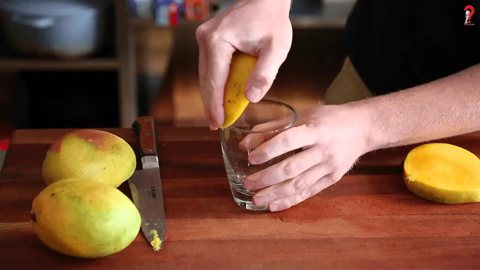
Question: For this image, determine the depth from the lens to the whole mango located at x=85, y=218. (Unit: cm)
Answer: About 74 cm.

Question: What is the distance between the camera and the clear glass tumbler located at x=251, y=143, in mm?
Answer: About 840 mm.

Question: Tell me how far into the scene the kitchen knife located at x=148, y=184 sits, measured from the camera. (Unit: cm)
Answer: About 89 cm.

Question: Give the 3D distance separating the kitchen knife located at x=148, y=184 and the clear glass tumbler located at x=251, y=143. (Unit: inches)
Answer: About 6 in.

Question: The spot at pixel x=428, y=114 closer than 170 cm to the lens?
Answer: Yep.

